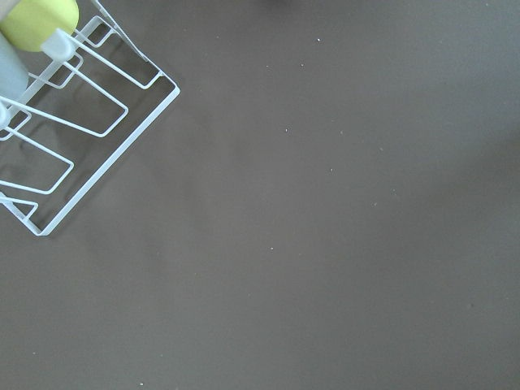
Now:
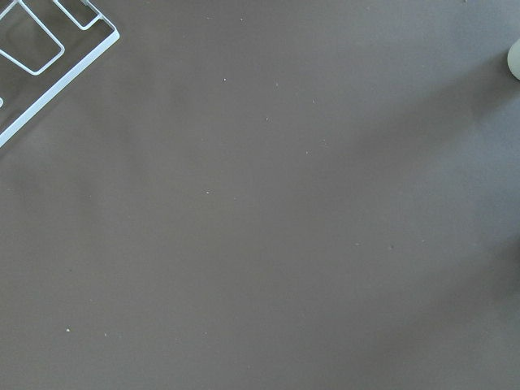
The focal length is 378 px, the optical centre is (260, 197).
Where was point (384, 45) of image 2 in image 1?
[459, 82]
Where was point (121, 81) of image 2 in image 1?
[183, 137]
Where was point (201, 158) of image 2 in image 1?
[265, 213]
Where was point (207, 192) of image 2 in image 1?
[271, 249]
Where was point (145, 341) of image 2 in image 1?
out of view
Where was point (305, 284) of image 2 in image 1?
[376, 345]
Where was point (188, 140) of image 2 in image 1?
[250, 195]
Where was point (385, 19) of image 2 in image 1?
[459, 53]
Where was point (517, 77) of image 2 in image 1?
out of view
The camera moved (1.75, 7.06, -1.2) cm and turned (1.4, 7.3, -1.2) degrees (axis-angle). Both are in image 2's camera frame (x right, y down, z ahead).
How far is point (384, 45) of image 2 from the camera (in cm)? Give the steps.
Same point in image 1: (459, 82)
Lens distortion: small
Corrected for the turn = (459, 82) rotated by (-1.4, -7.3, 1.2) degrees = (402, 102)
Disparity in y = 102 - 45 = 57 px
Pixels from centre = 102 - 197 = -95 px
Depth = (focal length * move down - pixels from centre * move ahead) / disparity = (378 * 7.06 - (-95) * (-1.2)) / 57 = (2668.68 - 114) / 57 = 2554.68 / 57 = 44.8 cm
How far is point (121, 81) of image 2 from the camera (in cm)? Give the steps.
Same point in image 1: (183, 137)
Lens distortion: small
Corrected for the turn = (183, 137) rotated by (-1.4, -7.3, 1.2) degrees = (133, 142)
Disparity in y = 142 - 81 = 61 px
Pixels from centre = 142 - 197 = -55 px
Depth = (focal length * move down - pixels from centre * move ahead) / disparity = (378 * 7.06 - (-55) * (-1.2)) / 61 = (2668.68 - 66) / 61 = 2602.68 / 61 = 42.7 cm
